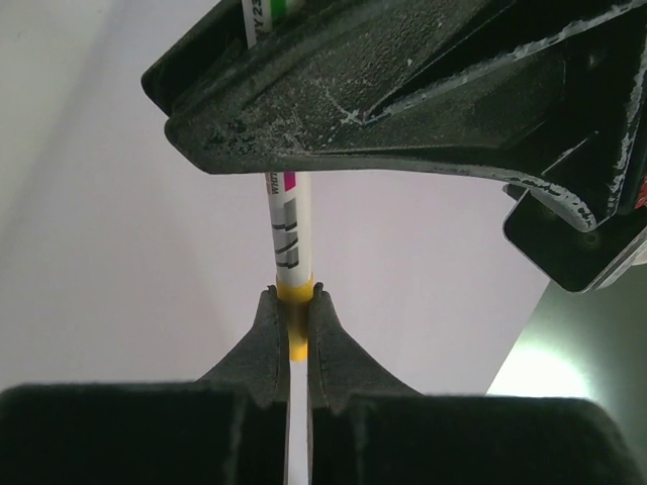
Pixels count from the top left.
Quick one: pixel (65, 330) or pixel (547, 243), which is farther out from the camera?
pixel (65, 330)
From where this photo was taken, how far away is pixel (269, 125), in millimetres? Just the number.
67
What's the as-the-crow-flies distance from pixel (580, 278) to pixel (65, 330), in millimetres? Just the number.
785
